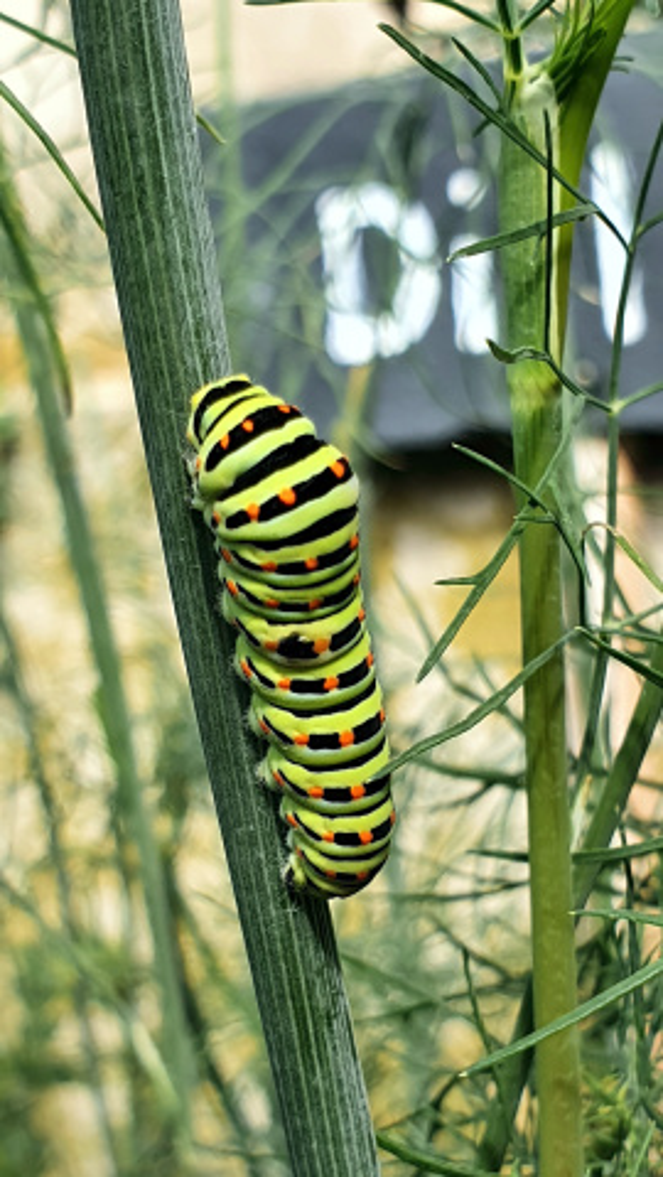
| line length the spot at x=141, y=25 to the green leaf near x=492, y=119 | 33 mm |
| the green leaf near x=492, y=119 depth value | 179 mm |
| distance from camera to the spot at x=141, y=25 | 159 mm |
